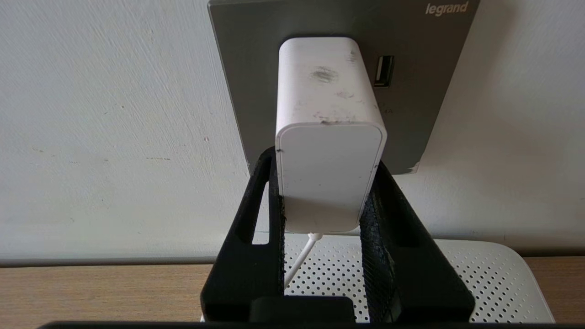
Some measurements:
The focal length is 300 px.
When you look at this photo, can you tell me which of the two, the surface at x=503, y=250 or the surface at x=465, y=203, is positioned farther away from the camera that took it?
A. the surface at x=503, y=250
B. the surface at x=465, y=203
Answer: A. the surface at x=503, y=250
When you look at this photo, can you tell me which of the two, the surface at x=529, y=92 or the surface at x=460, y=230, is positioned farther away from the camera that took it?
A. the surface at x=529, y=92
B. the surface at x=460, y=230
Answer: B. the surface at x=460, y=230
Give me the range from the camera to the surface at x=473, y=220.
A. 283 mm
B. 181 mm
C. 691 mm
D. 443 mm
Answer: B. 181 mm
Not the pixel distance, the real one: how far is the surface at x=354, y=276 from the surface at x=460, y=230?
A. 75 mm
B. 131 mm
Answer: A. 75 mm
Estimate the camera's range to the surface at x=354, y=276.
A. 192 mm
B. 411 mm
Answer: A. 192 mm
If you stretched a string from the surface at x=473, y=220 straight to the surface at x=465, y=203, how long would it be? Use millimetres.
Answer: 23 mm.
